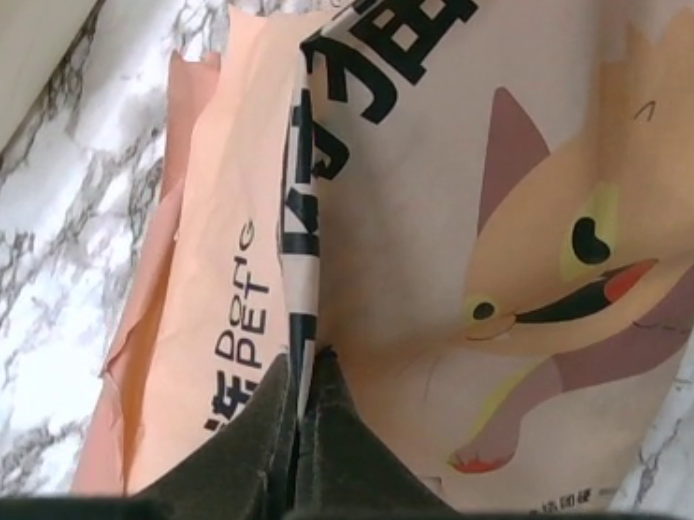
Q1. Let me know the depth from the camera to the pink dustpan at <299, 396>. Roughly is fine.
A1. No pink dustpan in view, so I can't say.

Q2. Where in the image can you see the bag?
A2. <541, 161>

